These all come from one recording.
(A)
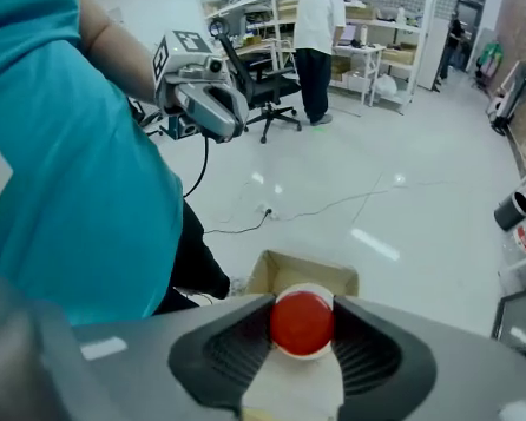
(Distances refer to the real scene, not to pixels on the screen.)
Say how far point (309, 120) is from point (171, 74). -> 72.7 inches
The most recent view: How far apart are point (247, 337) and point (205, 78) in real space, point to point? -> 12.1 inches
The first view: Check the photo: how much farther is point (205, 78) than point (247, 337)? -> 6.1 inches
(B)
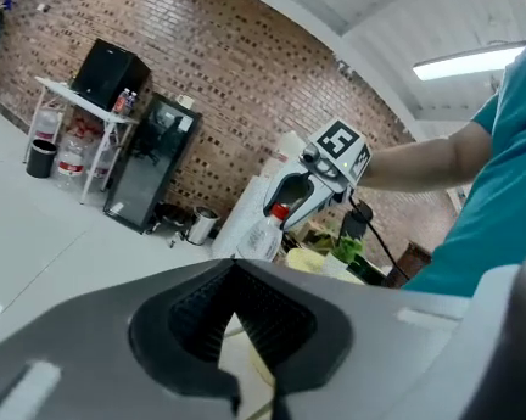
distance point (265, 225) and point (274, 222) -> 0.6 inches
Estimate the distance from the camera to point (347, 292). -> 3.1 inches
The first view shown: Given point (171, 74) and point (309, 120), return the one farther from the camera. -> point (309, 120)
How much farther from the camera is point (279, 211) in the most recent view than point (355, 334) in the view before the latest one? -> 8.7 inches
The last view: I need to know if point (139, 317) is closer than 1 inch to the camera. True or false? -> false
